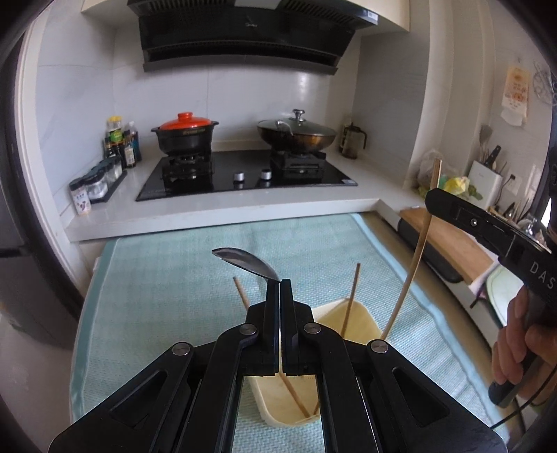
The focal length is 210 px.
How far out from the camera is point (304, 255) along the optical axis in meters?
0.518

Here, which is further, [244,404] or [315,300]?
[315,300]

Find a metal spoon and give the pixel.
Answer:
(243, 261)

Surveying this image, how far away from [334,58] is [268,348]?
1.117m

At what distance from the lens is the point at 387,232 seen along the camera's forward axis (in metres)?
0.626

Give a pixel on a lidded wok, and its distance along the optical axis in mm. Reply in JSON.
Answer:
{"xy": [296, 134], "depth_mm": 657}

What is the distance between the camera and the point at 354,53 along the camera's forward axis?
83.0 cm

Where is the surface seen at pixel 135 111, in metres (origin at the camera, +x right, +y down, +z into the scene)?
(-0.671, -0.565, 0.738)

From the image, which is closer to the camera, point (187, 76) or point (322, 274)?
point (322, 274)

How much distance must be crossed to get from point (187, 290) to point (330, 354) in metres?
0.397

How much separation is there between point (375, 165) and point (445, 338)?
0.859 metres

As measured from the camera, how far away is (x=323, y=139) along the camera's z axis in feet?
2.326

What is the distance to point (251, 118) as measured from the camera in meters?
0.952

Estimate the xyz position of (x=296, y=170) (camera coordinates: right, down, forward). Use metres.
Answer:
(0.072, -0.228, 0.794)

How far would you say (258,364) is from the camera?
0.226 feet

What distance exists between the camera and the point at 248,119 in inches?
37.52

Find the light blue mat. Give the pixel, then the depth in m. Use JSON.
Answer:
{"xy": [167, 279], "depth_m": 0.413}

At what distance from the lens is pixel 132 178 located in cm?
68.6

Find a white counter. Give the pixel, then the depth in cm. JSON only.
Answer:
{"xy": [243, 205], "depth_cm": 56.7}

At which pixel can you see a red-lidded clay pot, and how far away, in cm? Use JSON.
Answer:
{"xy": [186, 134], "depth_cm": 61.1}

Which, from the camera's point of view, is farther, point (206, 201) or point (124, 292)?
point (206, 201)

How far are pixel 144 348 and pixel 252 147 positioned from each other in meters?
0.970

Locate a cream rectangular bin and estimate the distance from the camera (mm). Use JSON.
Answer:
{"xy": [362, 315], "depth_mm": 250}
